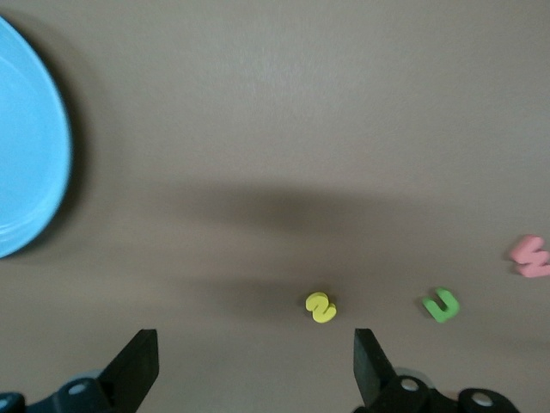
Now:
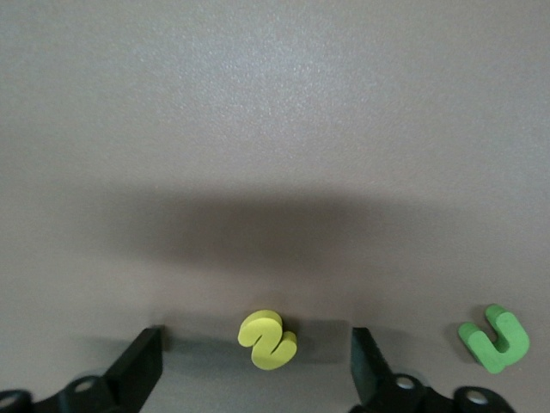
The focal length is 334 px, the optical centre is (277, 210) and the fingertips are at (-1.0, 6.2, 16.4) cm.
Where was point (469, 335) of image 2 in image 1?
[427, 303]
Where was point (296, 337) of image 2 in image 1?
[335, 306]
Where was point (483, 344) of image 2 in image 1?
[434, 307]
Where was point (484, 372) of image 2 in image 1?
[435, 322]
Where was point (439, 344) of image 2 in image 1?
[411, 307]
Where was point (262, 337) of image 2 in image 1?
[318, 306]
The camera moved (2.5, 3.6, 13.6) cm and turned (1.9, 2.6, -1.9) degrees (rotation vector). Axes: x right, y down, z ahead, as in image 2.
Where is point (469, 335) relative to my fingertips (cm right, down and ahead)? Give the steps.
In image 1: (427, 303)
Lens distortion: small
Corrected for the turn = (427, 303) rotated by (-1.9, -2.6, 1.9) degrees = (407, 318)
Shift in x = 407 - 469 = -62 px
Pixels from centre = 407 - 277 = 130 px
Depth = (focal length * move right - pixels from centre * move ahead) / shift = (334 * 2.5 - 130 * 13.6) / (-62) = (835 - 1768) / (-62) = -933 / (-62) = 15.0 cm
Right of the camera = (x - centre x) * depth / focal length = (469 - 277) * 15.0 / 334 = 8.6 cm
Down from the camera = (y - centre y) * depth / focal length = (335 - 210) * 15.0 / 334 = 5.6 cm
Offset = (right, down, depth) - fingertips = (8.6, 5.6, 15.0) - (-1.0, 6.2, 16.4) = (9.6, -0.6, -1.4) cm
Is that point where the fingertips would close? no
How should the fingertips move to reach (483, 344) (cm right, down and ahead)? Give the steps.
In image 1: (434, 307)
Lens distortion: small
Corrected for the turn = (434, 307) rotated by (-1.9, -2.6, 1.9) degrees = (414, 322)
Shift in x = 414 - 483 = -69 px
Pixels from centre = 414 - 277 = 137 px
Depth = (focal length * move right - pixels from centre * move ahead) / shift = (334 * 2.5 - 137 * 13.6) / (-69) = (835 - 1863.2) / (-69) = -1028.2 / (-69) = 14.9 cm
Right of the camera = (x - centre x) * depth / focal length = (483 - 277) * 14.9 / 334 = 9.2 cm
Down from the camera = (y - centre y) * depth / focal length = (344 - 210) * 14.9 / 334 = 6.0 cm
Offset = (right, down, depth) - fingertips = (9.2, 6.0, 14.9) - (-1.0, 6.2, 16.4) = (10.2, -0.2, -1.5) cm
Is that point where the fingertips would close? no
